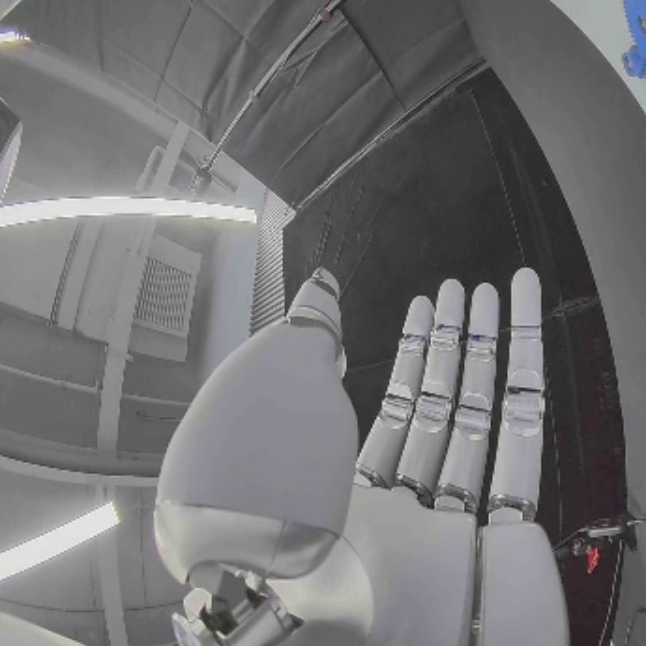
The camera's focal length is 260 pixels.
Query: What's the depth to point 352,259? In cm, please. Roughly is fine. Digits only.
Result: 110
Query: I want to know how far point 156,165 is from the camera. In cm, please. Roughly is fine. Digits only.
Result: 152
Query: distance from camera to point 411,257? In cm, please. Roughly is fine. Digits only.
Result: 90
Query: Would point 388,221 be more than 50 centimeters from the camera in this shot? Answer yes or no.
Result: yes
